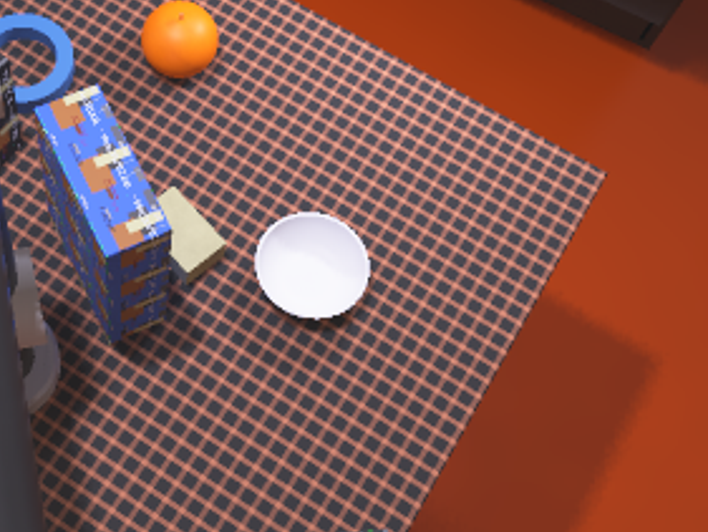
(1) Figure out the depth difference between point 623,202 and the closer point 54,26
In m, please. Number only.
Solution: 0.86
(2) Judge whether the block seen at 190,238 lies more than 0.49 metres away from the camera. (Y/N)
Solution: Y
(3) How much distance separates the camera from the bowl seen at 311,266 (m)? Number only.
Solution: 1.26
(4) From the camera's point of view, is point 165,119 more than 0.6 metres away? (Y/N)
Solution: Y
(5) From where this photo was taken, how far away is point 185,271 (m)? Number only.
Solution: 1.20
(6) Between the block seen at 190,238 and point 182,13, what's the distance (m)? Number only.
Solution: 0.24
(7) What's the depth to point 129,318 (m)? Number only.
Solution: 1.16
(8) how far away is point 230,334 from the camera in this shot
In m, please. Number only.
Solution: 1.22
